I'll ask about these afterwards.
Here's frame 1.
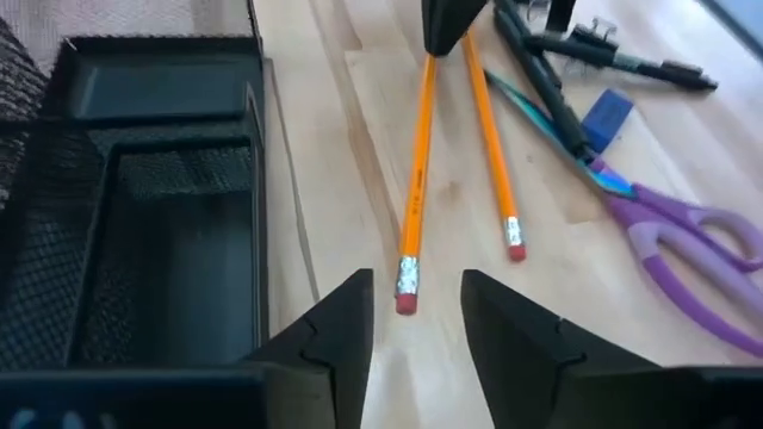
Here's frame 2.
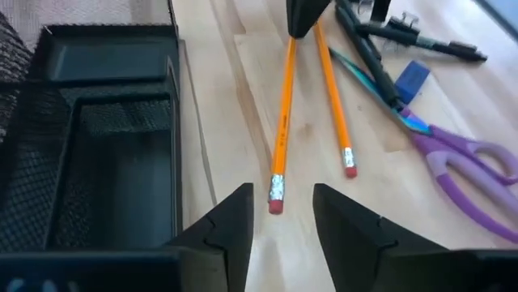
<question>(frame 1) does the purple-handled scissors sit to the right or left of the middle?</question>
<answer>right</answer>
